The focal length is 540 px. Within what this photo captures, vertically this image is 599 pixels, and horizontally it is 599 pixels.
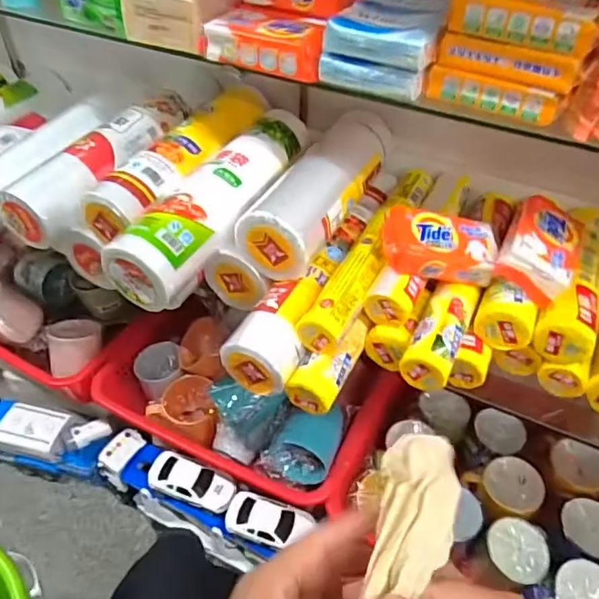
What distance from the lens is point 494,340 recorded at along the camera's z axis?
1.832 ft

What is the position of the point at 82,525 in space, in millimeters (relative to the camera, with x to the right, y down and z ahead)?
(-382, 398, 948)

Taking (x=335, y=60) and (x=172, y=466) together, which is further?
(x=172, y=466)

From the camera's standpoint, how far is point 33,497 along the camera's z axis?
98.2cm

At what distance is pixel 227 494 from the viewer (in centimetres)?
82.9

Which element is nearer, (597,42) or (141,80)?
(597,42)

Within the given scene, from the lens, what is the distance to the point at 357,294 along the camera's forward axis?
55.2cm

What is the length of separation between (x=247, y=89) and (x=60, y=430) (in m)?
0.674

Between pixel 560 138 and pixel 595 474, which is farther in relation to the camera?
pixel 595 474

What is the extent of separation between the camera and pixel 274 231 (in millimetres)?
538

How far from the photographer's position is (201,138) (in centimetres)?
66.1

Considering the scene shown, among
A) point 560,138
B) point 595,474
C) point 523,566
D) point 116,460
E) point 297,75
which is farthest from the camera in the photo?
point 116,460

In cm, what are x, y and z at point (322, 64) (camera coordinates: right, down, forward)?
(2.1, -21.4, 49.2)

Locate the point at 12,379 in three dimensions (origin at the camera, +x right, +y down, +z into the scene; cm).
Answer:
(-59.7, 16.6, 112.1)

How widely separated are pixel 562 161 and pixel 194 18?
562 millimetres

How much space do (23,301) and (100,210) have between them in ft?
1.570

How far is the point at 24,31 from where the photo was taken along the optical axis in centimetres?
95.8

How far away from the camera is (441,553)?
0.941 ft

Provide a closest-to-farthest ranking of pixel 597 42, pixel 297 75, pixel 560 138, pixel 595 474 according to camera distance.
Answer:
pixel 597 42
pixel 560 138
pixel 297 75
pixel 595 474

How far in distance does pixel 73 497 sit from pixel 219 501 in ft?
1.102

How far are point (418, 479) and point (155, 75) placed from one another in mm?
731

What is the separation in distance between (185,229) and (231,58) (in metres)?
0.175

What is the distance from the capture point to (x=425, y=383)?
51.5 centimetres
